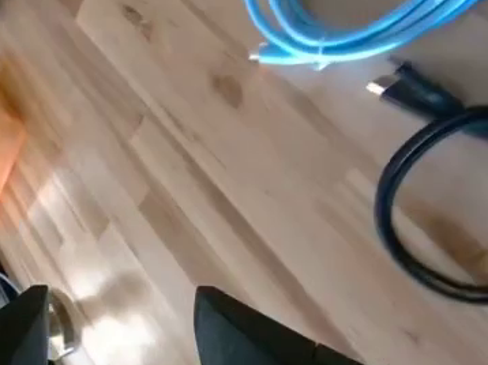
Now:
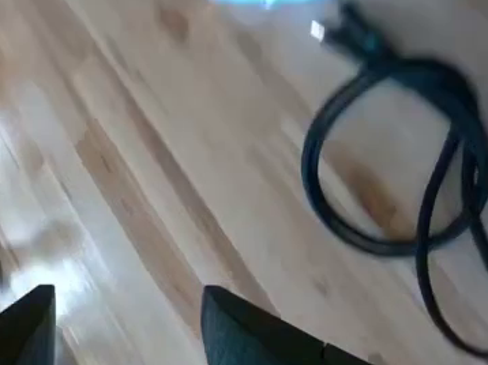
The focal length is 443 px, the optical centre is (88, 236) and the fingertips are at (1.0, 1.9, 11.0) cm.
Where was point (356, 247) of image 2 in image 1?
[444, 294]
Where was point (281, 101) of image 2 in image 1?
[345, 156]
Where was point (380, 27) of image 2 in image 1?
[442, 81]
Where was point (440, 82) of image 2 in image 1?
out of view
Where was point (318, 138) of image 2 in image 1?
[391, 183]
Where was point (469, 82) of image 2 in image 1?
out of view
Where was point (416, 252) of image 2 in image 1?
out of view
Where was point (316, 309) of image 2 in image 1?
[410, 358]
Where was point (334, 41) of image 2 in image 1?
[394, 98]
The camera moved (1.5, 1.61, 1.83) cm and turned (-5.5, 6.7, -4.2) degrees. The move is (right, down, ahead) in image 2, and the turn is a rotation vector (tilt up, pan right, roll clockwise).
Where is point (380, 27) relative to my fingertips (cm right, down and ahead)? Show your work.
Same point in image 1: (442, 81)
Lens distortion: small
Corrected for the turn = (442, 81) rotated by (5.5, -6.7, 4.2) degrees = (385, 70)
Disparity in y = 70 - 27 = 43 px
Pixels from centre = 70 - 236 = -166 px
Depth = (focal length · move down - pixels from centre · move ahead) / disparity = (443 · 1.61 - (-166) · 1.83) / 43 = (713.23 - (-303.78)) / 43 = 1017.01 / 43 = 23.7 cm
Right of the camera ≈ 15.9 cm
Down from the camera ≈ -11.4 cm
Offset = (right, down, depth) - fingertips = (15.9, -11.4, 23.7) - (1.0, 1.9, 11.0) = (14.9, -13.3, 12.7) cm
If I closed now, would that point be between the fingertips? no
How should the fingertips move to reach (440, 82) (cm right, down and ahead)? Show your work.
Same point in image 1: out of view, so can't triangulate
Depth ≈ 21.3 cm
Right of the camera ≈ 17.2 cm
Down from the camera ≈ -7.5 cm
Offset = (right, down, depth) - fingertips = (17.2, -7.5, 21.3) - (1.0, 1.9, 11.0) = (16.2, -9.4, 10.3) cm
If I closed now, would that point be between the fingertips? no
